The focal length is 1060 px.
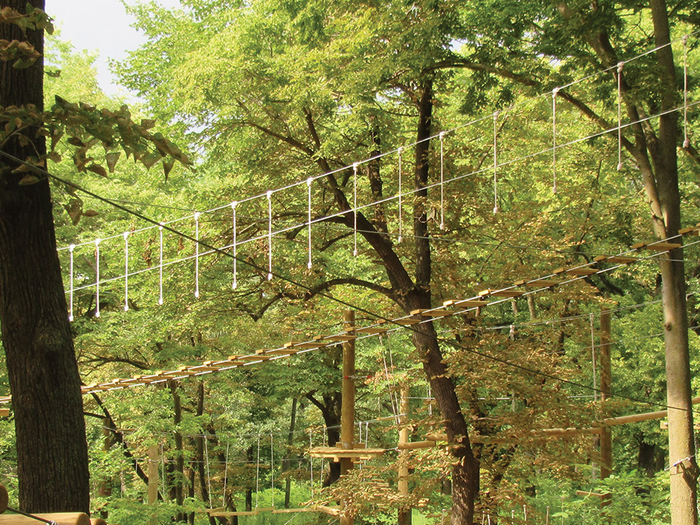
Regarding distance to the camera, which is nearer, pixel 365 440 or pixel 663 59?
pixel 663 59

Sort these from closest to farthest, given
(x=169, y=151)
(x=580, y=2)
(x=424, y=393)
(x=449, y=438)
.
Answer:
(x=169, y=151)
(x=580, y=2)
(x=449, y=438)
(x=424, y=393)

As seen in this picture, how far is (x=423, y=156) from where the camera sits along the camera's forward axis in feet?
36.5

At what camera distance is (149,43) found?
17896 mm

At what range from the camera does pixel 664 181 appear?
31.0ft

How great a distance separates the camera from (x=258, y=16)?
530 inches

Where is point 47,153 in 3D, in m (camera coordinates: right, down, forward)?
(-1.08, -0.39, 3.83)

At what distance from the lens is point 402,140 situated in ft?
37.4

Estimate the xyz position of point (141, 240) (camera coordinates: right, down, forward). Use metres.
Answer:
(-2.73, -0.28, 14.00)

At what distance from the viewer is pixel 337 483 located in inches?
463

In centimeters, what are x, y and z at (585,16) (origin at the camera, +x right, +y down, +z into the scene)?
(200, -209, 907)

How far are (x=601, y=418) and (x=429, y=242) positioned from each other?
2.57 m

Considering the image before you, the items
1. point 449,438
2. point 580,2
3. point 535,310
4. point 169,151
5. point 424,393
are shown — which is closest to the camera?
point 169,151

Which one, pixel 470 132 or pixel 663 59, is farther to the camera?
pixel 470 132

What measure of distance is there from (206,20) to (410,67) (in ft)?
26.9

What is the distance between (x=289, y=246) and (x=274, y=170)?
1549mm

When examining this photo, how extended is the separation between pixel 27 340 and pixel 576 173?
1012cm

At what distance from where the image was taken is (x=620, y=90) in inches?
317

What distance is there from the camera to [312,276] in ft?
37.9

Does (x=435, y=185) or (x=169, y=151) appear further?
(x=435, y=185)

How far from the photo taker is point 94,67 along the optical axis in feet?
64.2

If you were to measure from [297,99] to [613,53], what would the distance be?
2.95 meters

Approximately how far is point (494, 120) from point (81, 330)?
9.17 m
